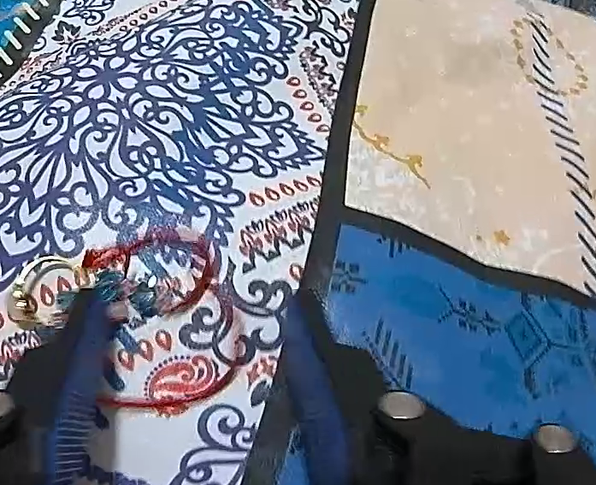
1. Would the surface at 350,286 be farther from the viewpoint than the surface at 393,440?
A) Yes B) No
A)
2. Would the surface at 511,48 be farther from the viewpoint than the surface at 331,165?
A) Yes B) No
A)
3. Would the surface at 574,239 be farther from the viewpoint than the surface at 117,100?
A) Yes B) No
A)
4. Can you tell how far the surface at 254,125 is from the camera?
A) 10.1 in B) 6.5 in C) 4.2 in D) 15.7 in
B)
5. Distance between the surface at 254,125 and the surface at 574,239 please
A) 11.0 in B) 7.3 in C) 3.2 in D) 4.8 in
D)
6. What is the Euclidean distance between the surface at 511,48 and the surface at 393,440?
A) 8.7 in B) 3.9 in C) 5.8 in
A)
